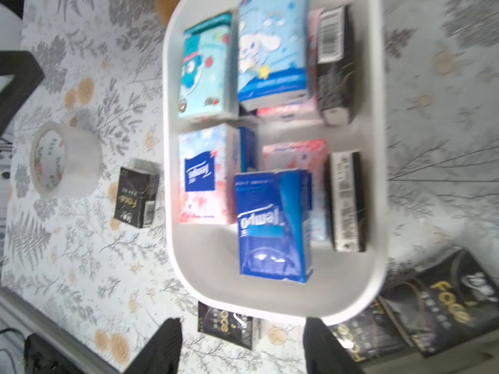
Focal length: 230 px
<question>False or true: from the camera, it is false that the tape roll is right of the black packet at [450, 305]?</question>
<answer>true</answer>
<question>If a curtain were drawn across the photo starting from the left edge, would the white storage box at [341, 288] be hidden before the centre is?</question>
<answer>no</answer>
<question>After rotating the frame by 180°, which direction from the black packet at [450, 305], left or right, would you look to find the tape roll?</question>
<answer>right</answer>
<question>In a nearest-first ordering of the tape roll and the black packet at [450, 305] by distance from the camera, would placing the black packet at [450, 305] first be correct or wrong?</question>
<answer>correct</answer>
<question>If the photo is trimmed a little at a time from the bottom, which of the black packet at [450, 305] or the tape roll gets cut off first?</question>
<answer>the black packet</answer>
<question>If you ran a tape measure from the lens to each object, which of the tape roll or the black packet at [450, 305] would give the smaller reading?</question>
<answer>the black packet</answer>
